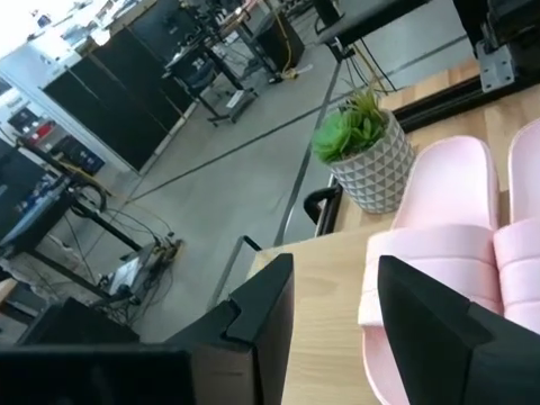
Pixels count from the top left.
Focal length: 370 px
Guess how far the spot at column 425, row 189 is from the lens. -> I'd estimate 0.31 m.
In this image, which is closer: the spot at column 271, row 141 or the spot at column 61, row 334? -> The spot at column 61, row 334.
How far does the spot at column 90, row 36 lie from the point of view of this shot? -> Roughly 4.44 m.
